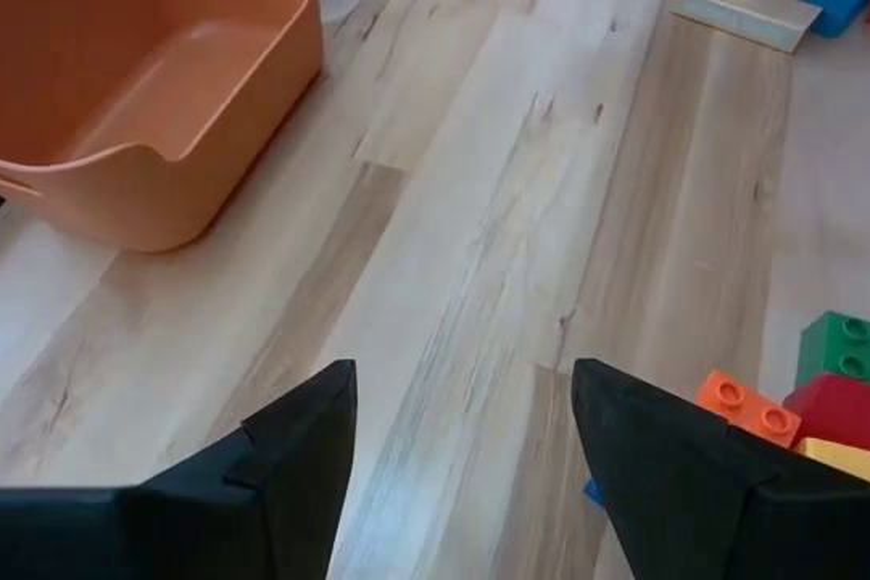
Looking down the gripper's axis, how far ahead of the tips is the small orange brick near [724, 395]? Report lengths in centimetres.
about 6.7 centimetres
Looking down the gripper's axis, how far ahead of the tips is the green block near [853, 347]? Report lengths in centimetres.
about 7.6 centimetres
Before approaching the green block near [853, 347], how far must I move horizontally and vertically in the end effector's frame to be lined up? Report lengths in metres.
right by 0.151 metres; down by 0.028 metres
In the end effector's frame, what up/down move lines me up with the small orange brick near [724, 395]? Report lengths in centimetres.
down by 4.2 centimetres
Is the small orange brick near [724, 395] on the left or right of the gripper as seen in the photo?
right
